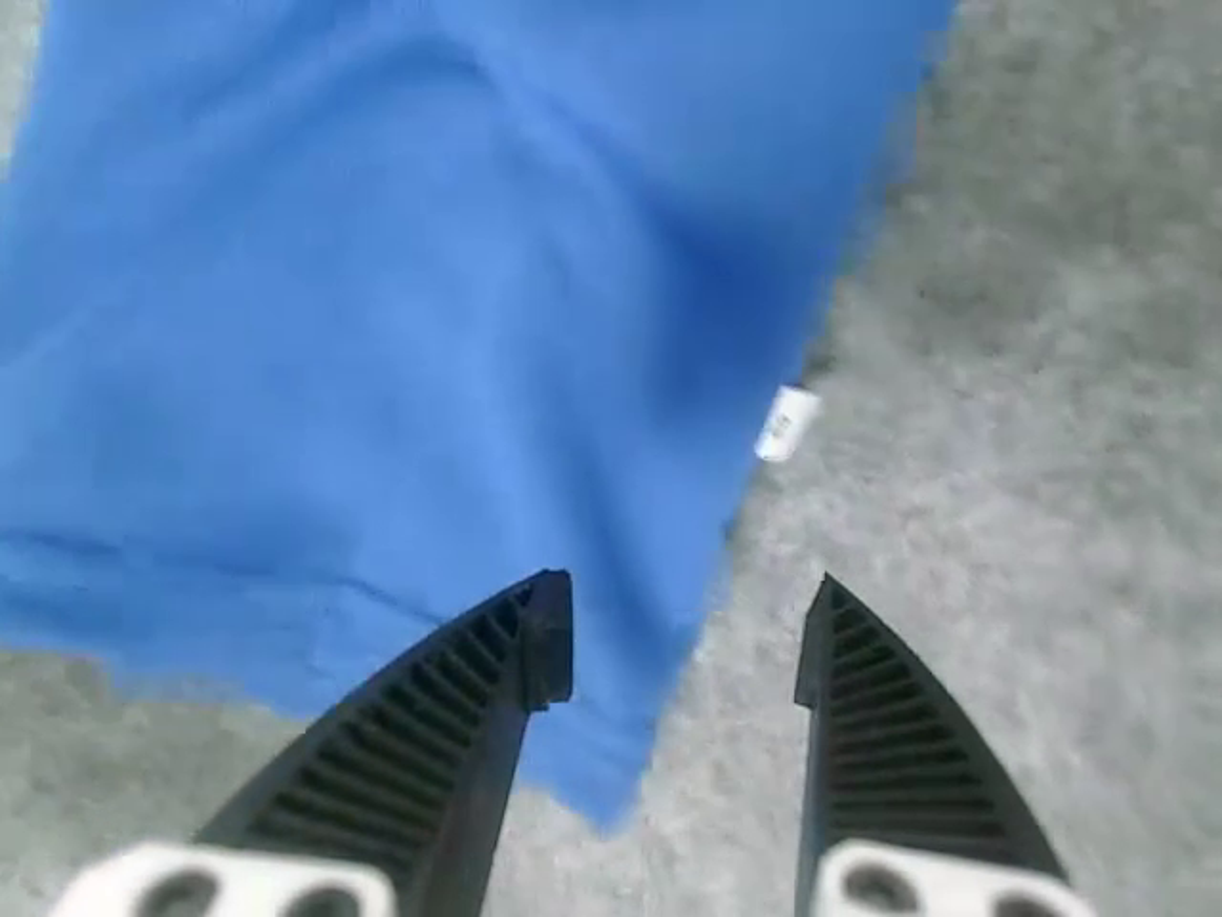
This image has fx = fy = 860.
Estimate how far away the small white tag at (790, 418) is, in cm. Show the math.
Actual size ≈ 1.6 cm
Edge pixels: (774, 460), (803, 388)
Size in the image = √((803 - 774)² + (460 - 388)²) = 78 px
Depth = focal length × actual size / size in the image = 860 × 1.6 / 78 = 17.6 cm
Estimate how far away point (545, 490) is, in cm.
18.4
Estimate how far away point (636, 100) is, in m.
0.165
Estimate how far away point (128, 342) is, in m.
0.187
